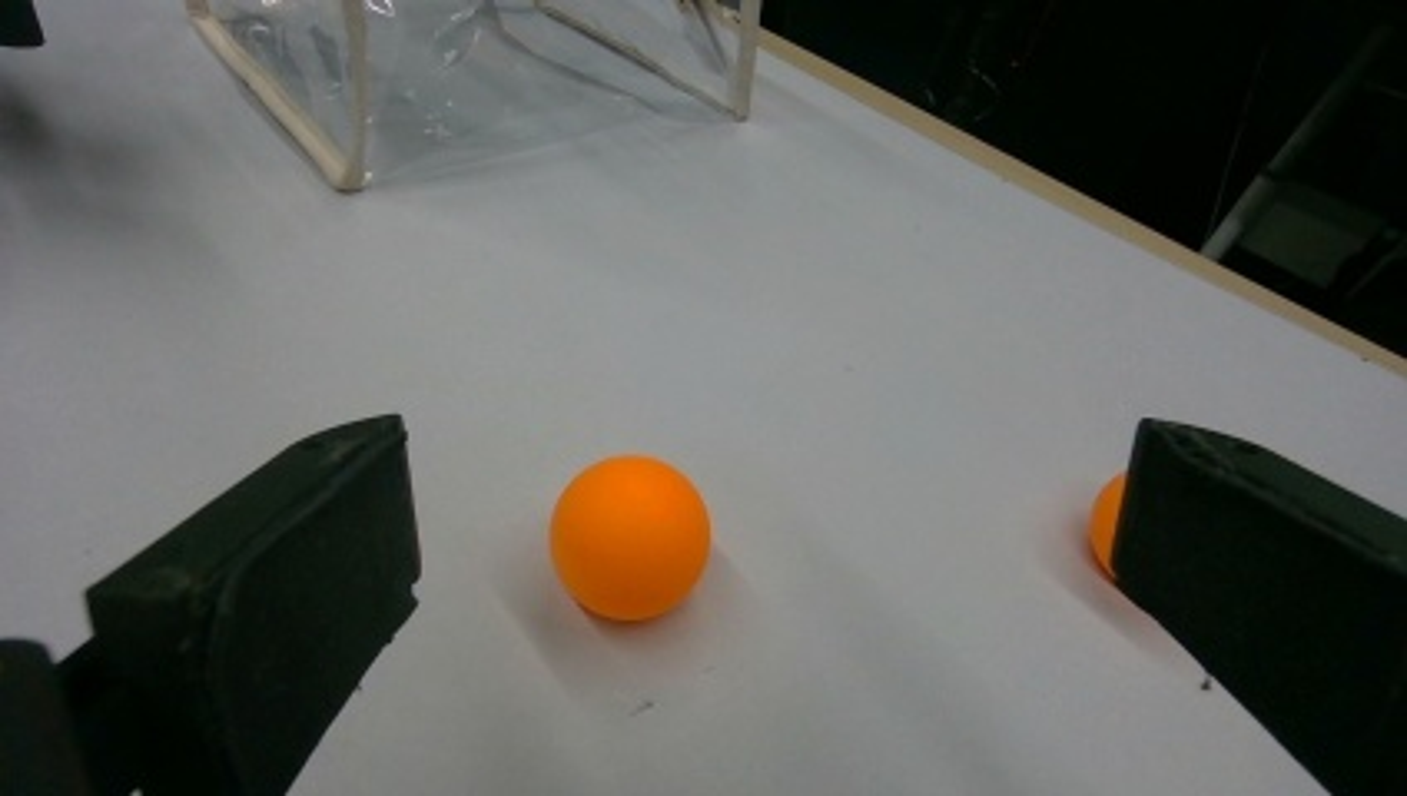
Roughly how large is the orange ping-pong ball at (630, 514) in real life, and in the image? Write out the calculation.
Actual span ≈ 3.8 cm
Endpoints: (630, 456), (630, 618)
Span in pixels = 618 − 456 = 162 px
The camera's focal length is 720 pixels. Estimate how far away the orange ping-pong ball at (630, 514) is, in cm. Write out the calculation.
Distance = focal length × actual span / span in pixels = 720 × 3.8 / 162 = 16.9 cm
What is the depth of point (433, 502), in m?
0.20
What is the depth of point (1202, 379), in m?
0.31
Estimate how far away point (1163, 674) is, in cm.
19.9
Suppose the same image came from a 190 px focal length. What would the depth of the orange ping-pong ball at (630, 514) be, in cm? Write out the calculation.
Distance = focal length × actual span / span in pixels = 190 × 3.8 / 162 = 4.5 cm
